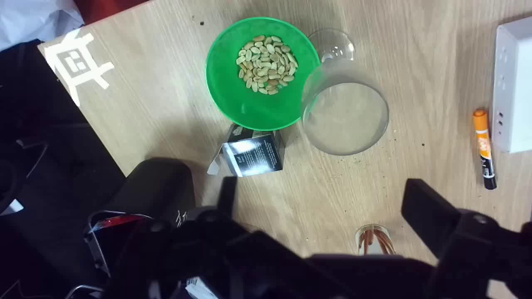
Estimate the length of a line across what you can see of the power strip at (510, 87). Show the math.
Actual size ≈ 18.0 cm
Edges: (510, 22), (510, 153)
Size in pixels = 153 - 22 = 131 px
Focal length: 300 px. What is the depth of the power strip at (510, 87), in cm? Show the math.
Distance = focal length * actual size / size in pixels = 300 * 18.0 / 131 = 41.2 cm
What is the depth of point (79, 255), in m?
2.043
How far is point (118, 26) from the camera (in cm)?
48.2
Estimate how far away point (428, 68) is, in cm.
45.5
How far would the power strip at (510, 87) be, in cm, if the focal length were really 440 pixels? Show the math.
Distance = focal length * actual size / size in pixels = 440 * 18.0 / 131 = 60.5 cm
